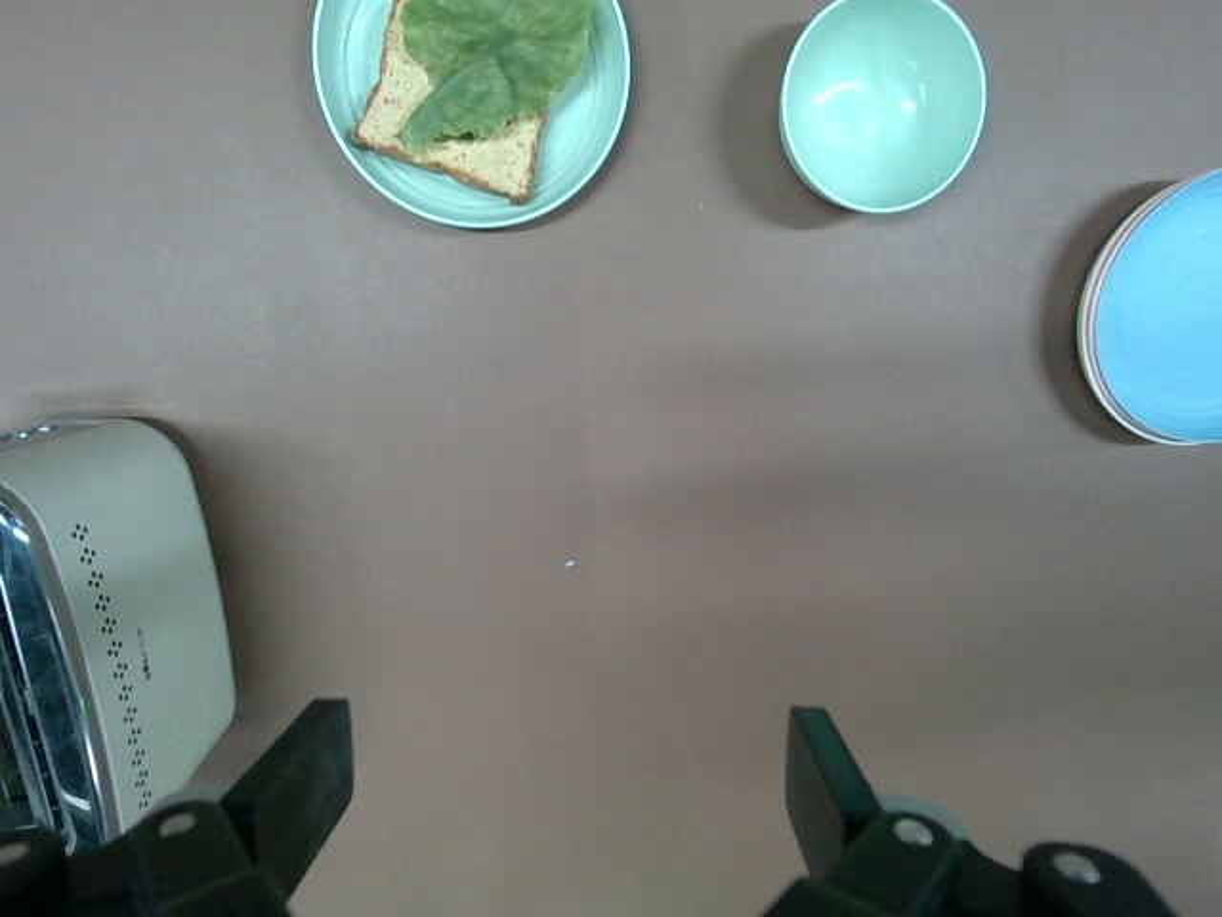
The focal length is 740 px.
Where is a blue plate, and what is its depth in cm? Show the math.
Position in the image: (1167, 304)
Opposite edges: (1149, 199), (1149, 440)
Apparent span = 440 - 199 = 241 px
Physical span ≈ 17.5 cm
Distance from the camera = focal length * physical span / apparent span = 740 * 17.5 / 241 = 53.7 cm
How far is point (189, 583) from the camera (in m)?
0.476
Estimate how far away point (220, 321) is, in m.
0.501
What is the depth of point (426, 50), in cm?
45.6
